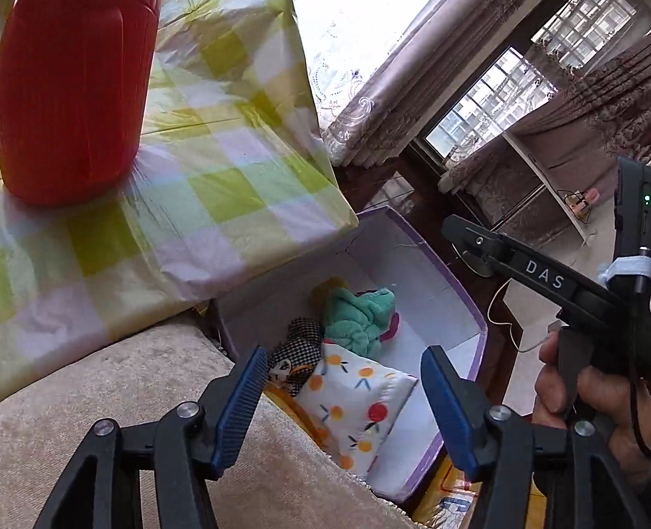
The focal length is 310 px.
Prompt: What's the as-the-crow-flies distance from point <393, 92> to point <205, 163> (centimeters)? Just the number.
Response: 105.7

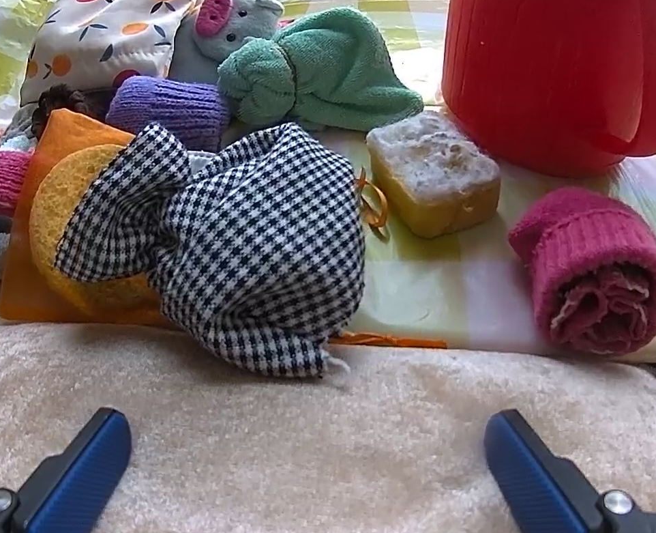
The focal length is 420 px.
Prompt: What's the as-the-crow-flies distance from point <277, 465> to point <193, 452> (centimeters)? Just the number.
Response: 2.3

